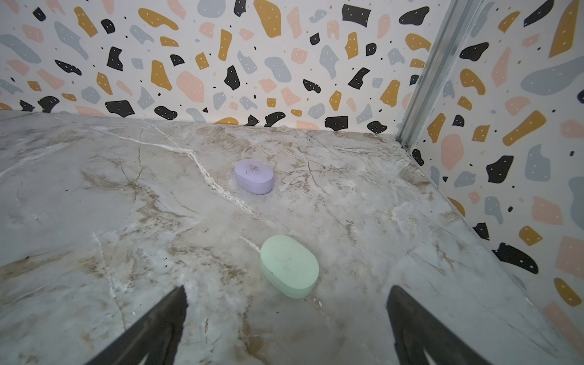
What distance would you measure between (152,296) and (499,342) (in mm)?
303

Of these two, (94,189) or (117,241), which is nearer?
(117,241)

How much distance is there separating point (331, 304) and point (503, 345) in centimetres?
14.5

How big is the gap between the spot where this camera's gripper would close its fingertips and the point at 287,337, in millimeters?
100

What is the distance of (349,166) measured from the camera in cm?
35.8

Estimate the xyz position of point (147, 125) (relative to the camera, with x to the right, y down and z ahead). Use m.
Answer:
(-0.286, -0.106, 0.418)

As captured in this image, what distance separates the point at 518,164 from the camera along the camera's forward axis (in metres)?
0.282

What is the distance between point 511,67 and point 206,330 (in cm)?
49.1

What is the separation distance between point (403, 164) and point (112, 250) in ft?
1.443

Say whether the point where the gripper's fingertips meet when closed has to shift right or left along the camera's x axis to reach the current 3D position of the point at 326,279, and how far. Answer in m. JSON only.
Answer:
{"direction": "right", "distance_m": 0.040}

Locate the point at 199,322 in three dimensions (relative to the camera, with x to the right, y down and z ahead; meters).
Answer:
(-0.073, 0.110, 0.169)

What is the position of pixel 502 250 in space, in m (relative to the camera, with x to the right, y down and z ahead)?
(0.311, 0.095, 0.295)

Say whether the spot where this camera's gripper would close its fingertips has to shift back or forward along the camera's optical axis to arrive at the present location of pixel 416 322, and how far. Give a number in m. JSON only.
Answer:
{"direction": "back", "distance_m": 0.021}

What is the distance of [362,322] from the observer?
0.178m

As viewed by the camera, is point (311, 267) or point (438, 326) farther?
point (311, 267)

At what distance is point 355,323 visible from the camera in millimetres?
177

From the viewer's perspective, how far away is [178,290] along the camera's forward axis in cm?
8.9

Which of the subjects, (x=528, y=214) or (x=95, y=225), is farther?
(x=528, y=214)

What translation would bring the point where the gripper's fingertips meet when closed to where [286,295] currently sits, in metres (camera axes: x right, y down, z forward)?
(0.000, 0.050, 0.096)

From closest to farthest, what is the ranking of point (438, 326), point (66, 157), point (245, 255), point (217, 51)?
point (438, 326) → point (245, 255) → point (66, 157) → point (217, 51)

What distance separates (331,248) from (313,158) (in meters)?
0.176

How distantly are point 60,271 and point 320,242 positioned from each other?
25.5 cm

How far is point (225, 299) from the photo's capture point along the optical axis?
0.185m

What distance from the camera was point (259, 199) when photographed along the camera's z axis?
282 mm

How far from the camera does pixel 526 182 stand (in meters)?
0.271

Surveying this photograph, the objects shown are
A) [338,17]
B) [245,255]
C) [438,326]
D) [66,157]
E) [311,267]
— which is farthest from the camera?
[338,17]

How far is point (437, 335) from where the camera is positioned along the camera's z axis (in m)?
0.065
